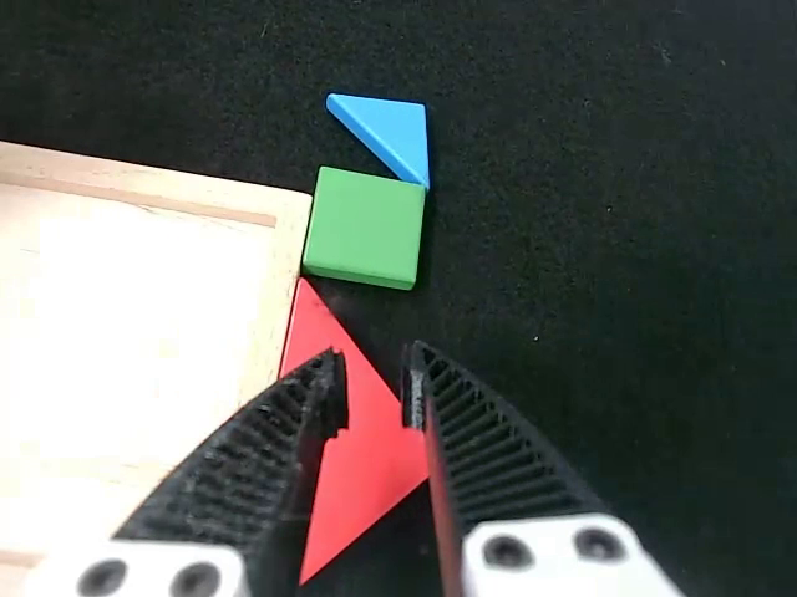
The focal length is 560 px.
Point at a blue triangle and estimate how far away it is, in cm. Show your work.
Location: (387, 131)
Opposite edges: (370, 151), (415, 103)
Apparent span = √((415 − 370)² + (151 − 103)²) = 66 px
Physical span ≈ 2.4 cm
Depth = focal length × physical span / apparent span = 560 × 2.4 / 66 = 20.4 cm
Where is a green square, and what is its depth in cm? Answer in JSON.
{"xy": [365, 228], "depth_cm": 17.7}
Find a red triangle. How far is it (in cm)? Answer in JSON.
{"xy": [355, 459], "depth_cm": 15.7}
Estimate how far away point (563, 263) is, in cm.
19.3
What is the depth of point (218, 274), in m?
0.173
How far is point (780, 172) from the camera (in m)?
0.221
